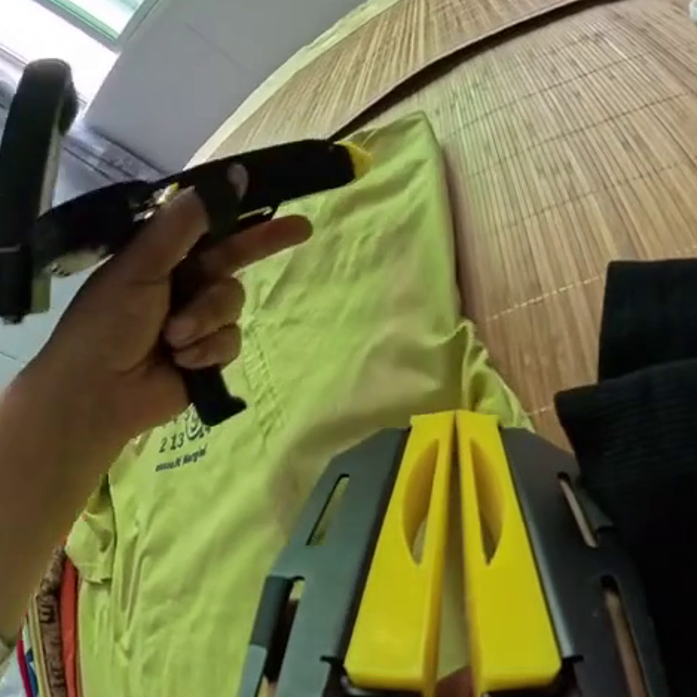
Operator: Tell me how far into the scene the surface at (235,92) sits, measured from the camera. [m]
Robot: 1.862 metres
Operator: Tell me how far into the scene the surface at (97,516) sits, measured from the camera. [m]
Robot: 0.471 metres
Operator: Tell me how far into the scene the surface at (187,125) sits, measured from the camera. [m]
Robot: 2.033 metres
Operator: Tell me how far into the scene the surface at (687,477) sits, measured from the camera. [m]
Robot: 0.059 metres
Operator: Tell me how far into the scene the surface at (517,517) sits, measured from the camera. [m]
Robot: 0.075 metres
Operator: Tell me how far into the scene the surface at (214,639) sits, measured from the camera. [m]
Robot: 0.231 metres
